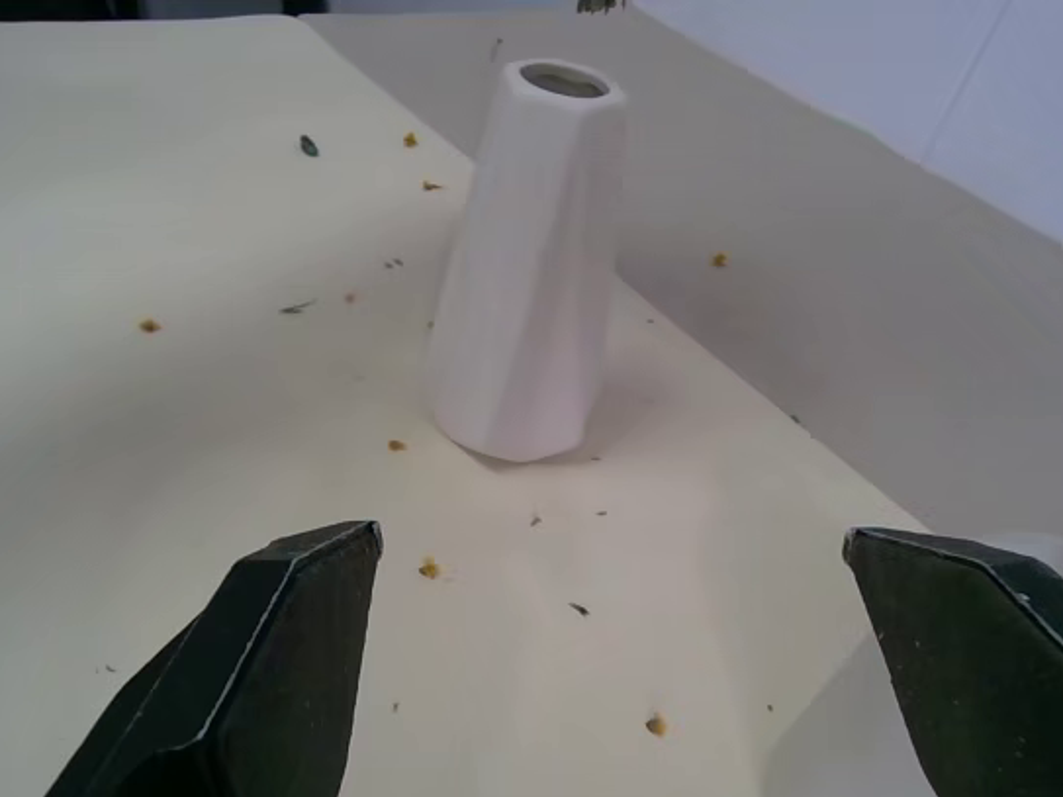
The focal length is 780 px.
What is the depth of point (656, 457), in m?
0.360
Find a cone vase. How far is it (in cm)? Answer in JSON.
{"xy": [527, 253], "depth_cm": 27.1}
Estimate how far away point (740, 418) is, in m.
0.394
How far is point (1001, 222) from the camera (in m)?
0.642
